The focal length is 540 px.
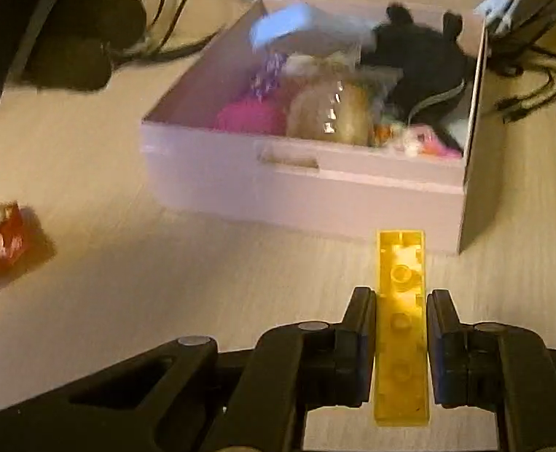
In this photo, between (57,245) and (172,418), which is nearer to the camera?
(172,418)

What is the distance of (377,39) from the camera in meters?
0.37

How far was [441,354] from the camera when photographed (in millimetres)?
98

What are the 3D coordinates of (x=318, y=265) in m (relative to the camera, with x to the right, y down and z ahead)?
(0.023, 0.023, 0.319)

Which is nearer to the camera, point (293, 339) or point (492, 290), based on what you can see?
point (293, 339)

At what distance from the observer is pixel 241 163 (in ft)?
1.00

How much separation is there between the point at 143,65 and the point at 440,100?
31.4 centimetres

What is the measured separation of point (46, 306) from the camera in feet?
1.08

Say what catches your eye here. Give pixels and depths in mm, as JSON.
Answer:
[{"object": "long yellow brick", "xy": [401, 321], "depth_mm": 127}, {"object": "black plush", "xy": [420, 60], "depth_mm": 345}, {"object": "pink box", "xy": [304, 182], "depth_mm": 295}, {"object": "white packet", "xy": [288, 22], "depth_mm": 417}]

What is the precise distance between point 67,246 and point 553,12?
1.347 feet

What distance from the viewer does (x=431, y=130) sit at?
0.34 m

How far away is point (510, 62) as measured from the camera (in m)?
0.42

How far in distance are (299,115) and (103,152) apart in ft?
0.61

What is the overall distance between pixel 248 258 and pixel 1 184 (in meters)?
0.25

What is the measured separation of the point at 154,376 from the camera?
8.6cm

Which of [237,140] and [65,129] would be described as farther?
[65,129]

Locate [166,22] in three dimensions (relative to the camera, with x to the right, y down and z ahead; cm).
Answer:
(-11.9, -19.9, 51.7)

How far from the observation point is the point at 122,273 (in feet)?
1.12
